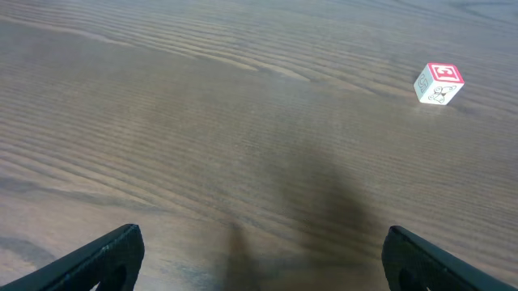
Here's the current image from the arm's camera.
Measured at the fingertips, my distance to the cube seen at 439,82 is 26 centimeters.
